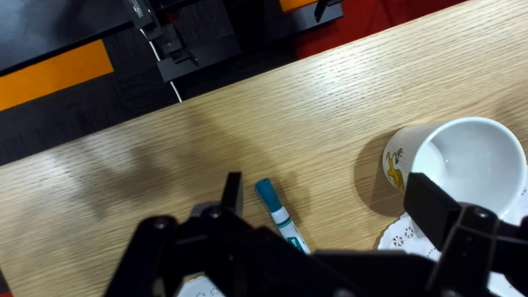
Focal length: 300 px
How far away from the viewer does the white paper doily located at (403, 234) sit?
33.9 cm
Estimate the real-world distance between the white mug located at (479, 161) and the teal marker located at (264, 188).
20.5 cm
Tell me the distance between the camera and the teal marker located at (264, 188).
31.7 cm
